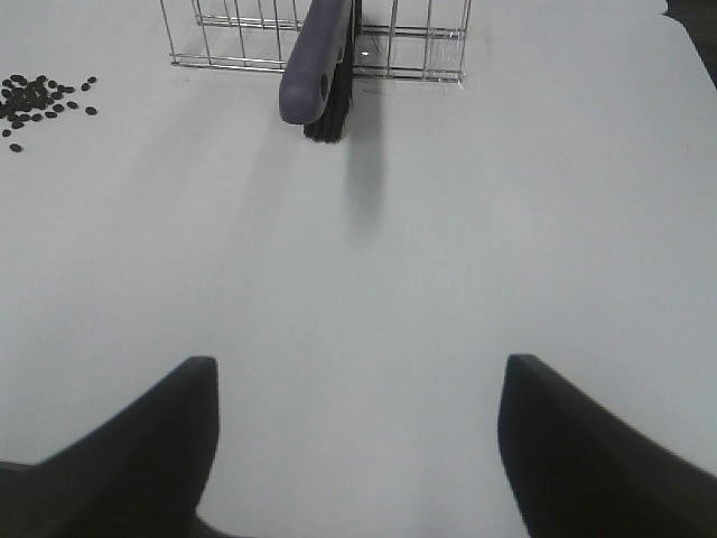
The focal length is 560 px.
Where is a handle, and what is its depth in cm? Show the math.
Position in the image: (307, 79)
Edge pixels: (293, 52), (335, 66)
Span in the image = sqrt((335 - 293)^2 + (66 - 52)^2) = 44 px
Actual span: about 2.8 cm
Distance = focal length * actual span / span in the image = 560 * 2.8 / 44 = 35.6 cm
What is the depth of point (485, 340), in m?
0.39
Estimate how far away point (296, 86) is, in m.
0.33
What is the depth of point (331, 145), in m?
0.51
